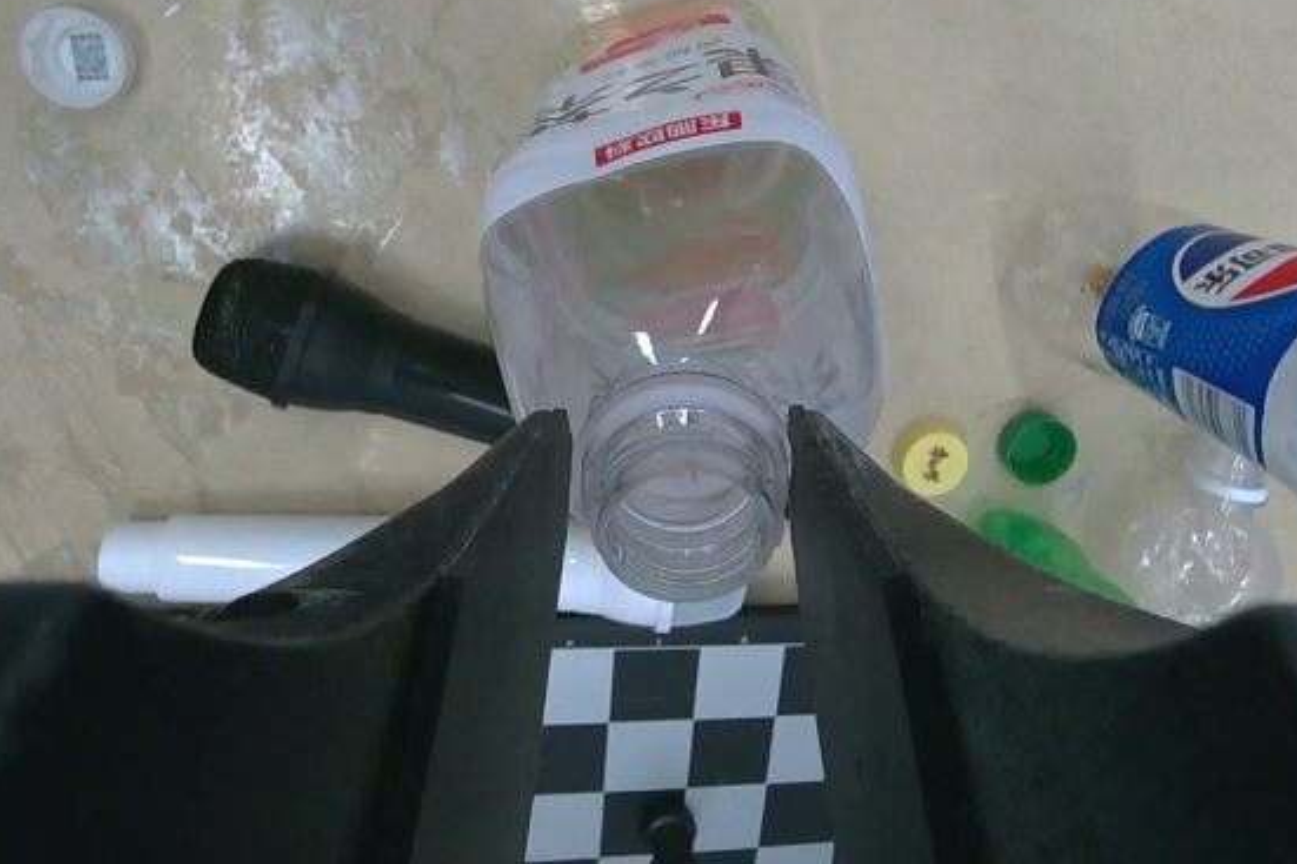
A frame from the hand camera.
Compared to the black microphone, does the bottle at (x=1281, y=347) lie to the left or the right in this wrist-camera image?
right
Does the white plastic tube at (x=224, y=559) need to be pushed right or left to be horizontally centred in the photo?
right
Is the white cap at (x=78, y=60) skinnier than 0.02 m? Yes or no?
no
To reach the black microphone, does the white cap at (x=78, y=60) need to go left or right, judging by the image?
right
